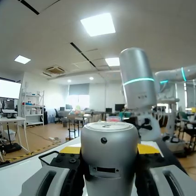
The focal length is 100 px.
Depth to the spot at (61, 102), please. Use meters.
I'd estimate 5.889 m.
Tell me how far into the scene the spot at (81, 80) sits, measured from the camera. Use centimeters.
About 530.8 cm from the camera.
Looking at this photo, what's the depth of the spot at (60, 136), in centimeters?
290.3 cm, roughly.
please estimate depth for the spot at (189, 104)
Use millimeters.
3346 mm, roughly.
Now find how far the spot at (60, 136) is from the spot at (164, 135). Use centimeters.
I'd say 310.7 cm.
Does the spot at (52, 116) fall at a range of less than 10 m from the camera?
Yes.
